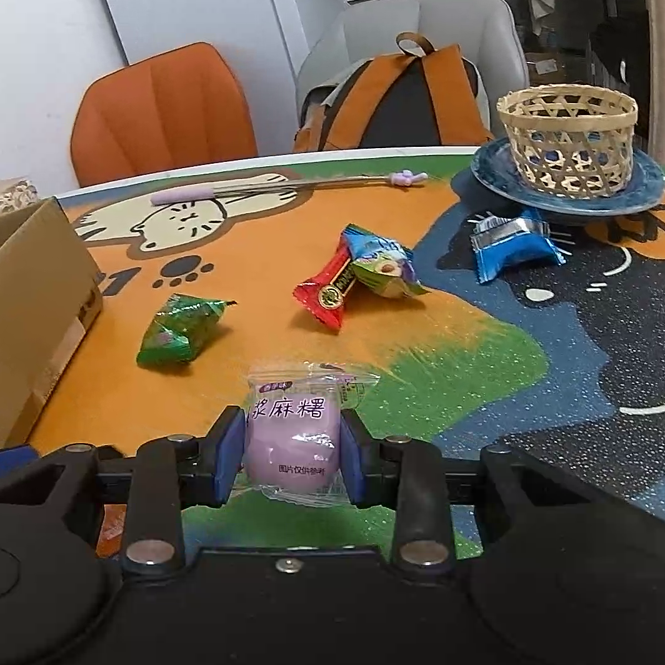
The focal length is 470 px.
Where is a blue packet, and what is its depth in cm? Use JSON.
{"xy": [514, 250], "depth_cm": 25.7}
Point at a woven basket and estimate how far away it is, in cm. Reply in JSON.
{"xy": [570, 137], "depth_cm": 25.2}
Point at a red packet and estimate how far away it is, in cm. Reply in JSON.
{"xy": [329, 290], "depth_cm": 27.2}
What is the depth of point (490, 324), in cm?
24.1
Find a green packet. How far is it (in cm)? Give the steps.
Pixel: (182, 328)
Opposite edges: (153, 317), (206, 345)
Apparent size = √((206 − 153)² + (345 − 317)²) = 60 px
Real size ≈ 3.6 cm
Distance = focal length × real size / apparent size = 470 × 3.6 / 60 = 28.2 cm
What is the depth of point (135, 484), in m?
0.077
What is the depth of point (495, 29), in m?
0.616
